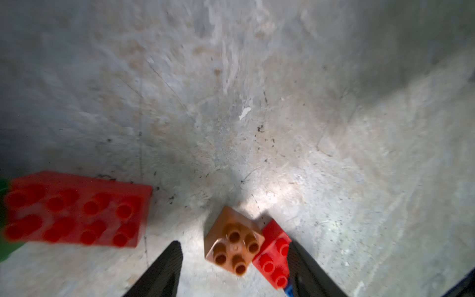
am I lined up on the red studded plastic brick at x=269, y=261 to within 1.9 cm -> No
